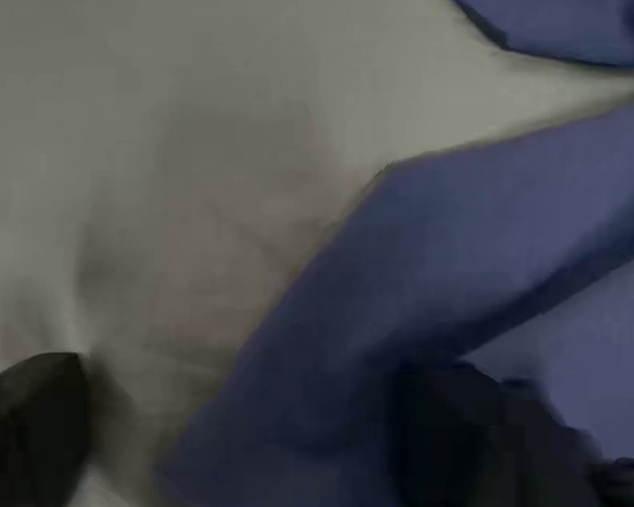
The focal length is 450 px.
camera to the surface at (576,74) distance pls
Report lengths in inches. 5.3 inches
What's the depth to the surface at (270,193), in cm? 11.0 centimetres
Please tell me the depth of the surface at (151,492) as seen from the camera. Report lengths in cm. 9.2 centimetres
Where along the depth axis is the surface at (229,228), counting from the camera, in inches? 4.2 inches
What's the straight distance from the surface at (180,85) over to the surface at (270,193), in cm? 4.1 centimetres
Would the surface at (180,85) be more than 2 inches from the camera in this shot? yes
